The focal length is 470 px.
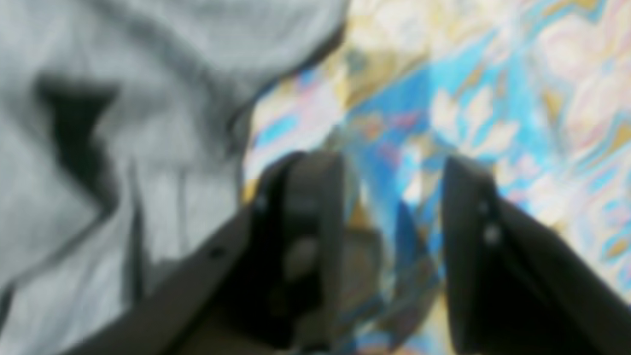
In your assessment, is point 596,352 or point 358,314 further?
point 358,314

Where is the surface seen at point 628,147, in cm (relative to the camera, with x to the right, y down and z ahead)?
(16.5, -1.7, 22.8)

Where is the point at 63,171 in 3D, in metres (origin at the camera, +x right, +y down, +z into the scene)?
(-0.089, -0.002, 0.183)

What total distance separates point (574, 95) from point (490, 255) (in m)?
0.178

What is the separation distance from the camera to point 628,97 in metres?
0.225

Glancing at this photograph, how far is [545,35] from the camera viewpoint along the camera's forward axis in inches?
8.41

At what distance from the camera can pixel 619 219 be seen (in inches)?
9.11

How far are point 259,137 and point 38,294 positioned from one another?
0.098m

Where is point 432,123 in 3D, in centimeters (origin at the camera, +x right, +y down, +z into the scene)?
(5.3, -2.4, 20.8)

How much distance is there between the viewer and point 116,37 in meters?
0.182

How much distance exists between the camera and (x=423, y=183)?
0.688 ft

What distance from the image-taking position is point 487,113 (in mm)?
213

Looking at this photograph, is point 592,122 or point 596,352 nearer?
point 596,352

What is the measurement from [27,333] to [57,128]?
0.246 feet

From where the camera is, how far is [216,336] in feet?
0.246

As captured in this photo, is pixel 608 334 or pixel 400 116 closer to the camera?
pixel 608 334

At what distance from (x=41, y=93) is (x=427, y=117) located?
0.146 metres

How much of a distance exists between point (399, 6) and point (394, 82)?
0.031m

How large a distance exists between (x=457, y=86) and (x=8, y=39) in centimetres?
16.9

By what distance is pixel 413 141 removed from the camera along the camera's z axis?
207 millimetres

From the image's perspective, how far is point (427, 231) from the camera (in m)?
0.212
